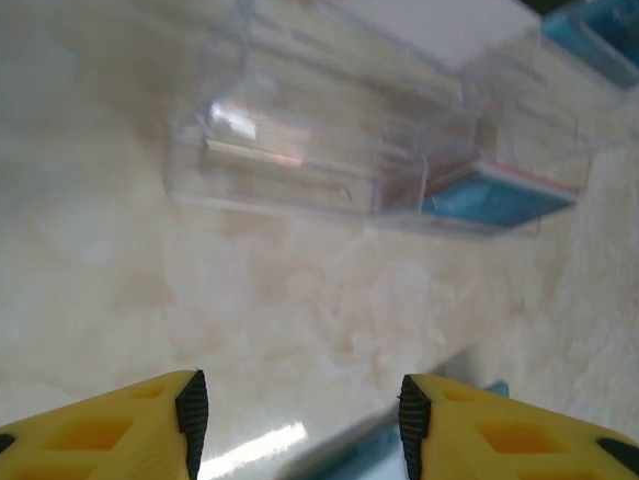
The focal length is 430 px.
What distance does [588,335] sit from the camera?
361 mm

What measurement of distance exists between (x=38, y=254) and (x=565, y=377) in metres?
0.364

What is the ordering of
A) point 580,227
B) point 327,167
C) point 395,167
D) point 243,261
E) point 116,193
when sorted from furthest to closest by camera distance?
1. point 580,227
2. point 395,167
3. point 327,167
4. point 243,261
5. point 116,193

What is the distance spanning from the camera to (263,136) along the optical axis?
17.5cm

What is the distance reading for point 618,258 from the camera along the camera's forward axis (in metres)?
0.391

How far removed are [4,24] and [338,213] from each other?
13.8 centimetres

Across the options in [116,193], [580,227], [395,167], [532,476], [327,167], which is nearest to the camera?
[532,476]

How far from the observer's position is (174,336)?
0.517ft

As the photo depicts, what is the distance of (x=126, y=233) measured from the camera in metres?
0.145

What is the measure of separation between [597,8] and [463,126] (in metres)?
0.098

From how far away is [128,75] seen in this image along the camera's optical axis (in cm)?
14.3

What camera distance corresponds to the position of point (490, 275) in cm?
27.5

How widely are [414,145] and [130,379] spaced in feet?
0.564

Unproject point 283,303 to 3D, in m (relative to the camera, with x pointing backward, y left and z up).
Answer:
(-0.185, 0.016, -0.027)

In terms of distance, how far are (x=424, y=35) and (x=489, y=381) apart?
0.223 m

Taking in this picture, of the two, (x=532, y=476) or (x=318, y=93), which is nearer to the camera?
(x=532, y=476)

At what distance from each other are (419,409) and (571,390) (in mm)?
337

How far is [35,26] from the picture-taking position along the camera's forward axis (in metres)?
0.126

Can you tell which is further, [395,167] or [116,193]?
[395,167]

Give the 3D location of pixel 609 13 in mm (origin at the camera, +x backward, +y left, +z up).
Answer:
(-159, -105, 82)

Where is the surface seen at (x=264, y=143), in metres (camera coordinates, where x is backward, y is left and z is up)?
(-0.175, 0.023, 0.040)

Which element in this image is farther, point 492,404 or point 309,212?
point 309,212

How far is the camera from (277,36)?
17.6 cm
